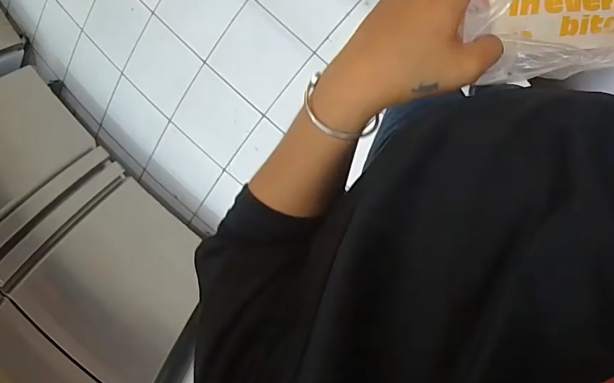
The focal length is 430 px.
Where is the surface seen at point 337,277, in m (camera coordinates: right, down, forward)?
(0.014, 0.042, 0.207)

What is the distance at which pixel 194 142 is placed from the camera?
1704 mm

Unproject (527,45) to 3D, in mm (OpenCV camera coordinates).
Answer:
(171, -118, 296)

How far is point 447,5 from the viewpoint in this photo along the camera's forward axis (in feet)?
0.781

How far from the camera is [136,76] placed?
168.3cm

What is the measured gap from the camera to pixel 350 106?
0.860 feet

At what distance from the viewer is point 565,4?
0.347m

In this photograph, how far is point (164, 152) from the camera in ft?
5.865

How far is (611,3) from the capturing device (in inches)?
12.96

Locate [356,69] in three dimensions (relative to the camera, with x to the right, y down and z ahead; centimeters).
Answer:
(2.9, -7.4, 25.6)

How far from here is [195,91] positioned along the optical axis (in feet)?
5.336

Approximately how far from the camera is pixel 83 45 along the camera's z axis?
5.565ft
